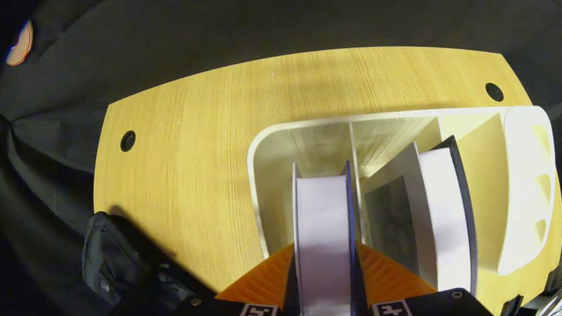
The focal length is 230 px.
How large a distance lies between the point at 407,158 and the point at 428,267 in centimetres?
7.8

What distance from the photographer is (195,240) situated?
13.54 inches

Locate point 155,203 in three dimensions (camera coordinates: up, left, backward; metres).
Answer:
(-0.096, 0.242, -0.377)

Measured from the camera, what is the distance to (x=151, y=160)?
0.403 m

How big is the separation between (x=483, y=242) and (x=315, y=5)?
0.415 metres

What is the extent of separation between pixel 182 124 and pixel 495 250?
52.8cm

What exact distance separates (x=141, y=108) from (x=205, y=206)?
0.312 metres

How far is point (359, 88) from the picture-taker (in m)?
0.354

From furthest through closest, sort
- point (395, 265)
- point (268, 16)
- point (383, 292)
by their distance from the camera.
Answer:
point (268, 16), point (395, 265), point (383, 292)

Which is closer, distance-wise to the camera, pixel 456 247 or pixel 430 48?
pixel 456 247

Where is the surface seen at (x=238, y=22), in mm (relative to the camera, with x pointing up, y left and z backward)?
(231, 74, -284)

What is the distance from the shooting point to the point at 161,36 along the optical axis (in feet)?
0.942

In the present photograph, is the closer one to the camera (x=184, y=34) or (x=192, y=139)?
(x=184, y=34)

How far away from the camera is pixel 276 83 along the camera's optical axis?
1.279ft

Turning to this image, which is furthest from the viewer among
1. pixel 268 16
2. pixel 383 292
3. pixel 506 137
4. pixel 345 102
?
pixel 345 102

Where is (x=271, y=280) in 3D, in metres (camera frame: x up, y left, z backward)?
(-0.071, 0.007, -0.101)

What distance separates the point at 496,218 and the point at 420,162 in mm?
166

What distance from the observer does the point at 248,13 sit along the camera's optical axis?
26.2 centimetres

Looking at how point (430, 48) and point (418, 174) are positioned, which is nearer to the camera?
point (418, 174)

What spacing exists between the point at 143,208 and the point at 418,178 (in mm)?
455

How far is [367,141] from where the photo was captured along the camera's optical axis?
8.00 inches

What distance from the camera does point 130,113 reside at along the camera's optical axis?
45.3 centimetres

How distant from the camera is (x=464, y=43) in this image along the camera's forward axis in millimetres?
296
